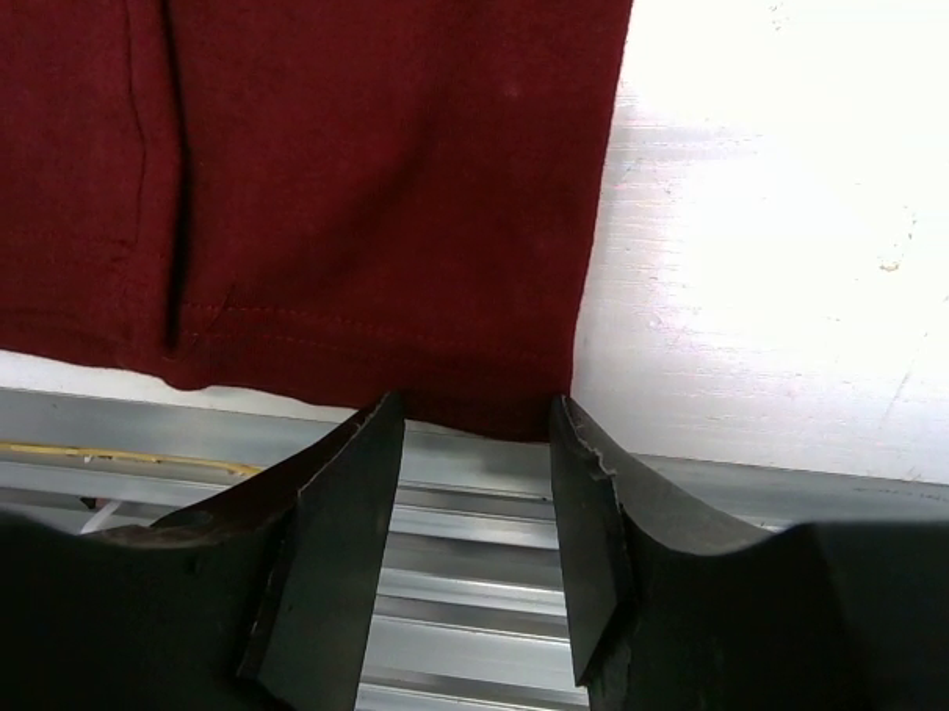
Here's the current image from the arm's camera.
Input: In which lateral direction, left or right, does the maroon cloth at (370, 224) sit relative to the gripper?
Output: left
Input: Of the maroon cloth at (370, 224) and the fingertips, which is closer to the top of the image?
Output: the maroon cloth at (370, 224)
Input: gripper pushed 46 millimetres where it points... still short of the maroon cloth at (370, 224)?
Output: no
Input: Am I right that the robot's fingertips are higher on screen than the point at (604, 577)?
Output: yes
